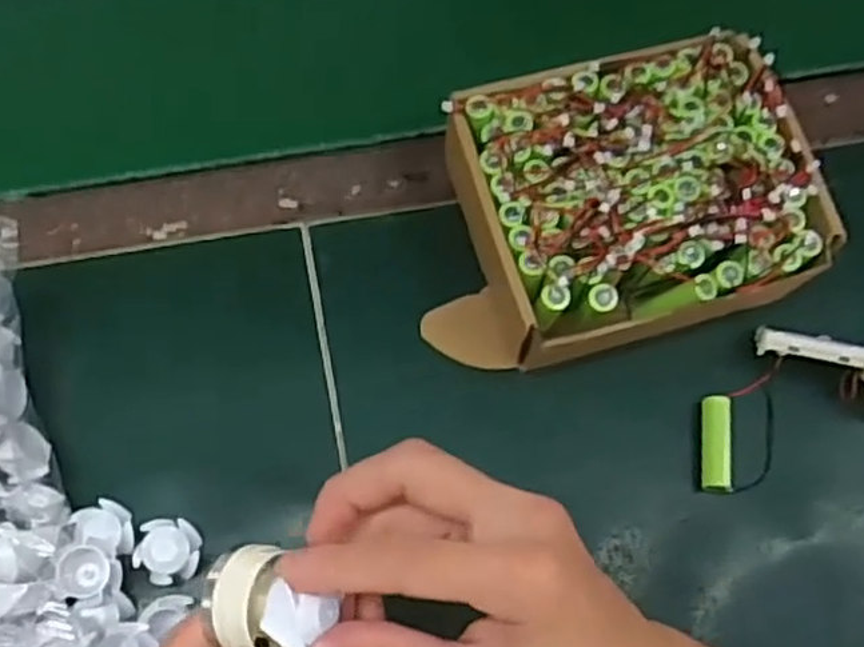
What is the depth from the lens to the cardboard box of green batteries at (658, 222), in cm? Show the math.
Opposite edges: (420, 331), (845, 224)
Physical size across the view ≈ 23.5 cm
Size in pixels = √((845 − 420)² + (331 − 224)²) = 438 px
Focal length ≈ 860 px
Distance from the camera = focal length × physical size / size in pixels = 860 × 23.5 / 438 = 46.1 cm
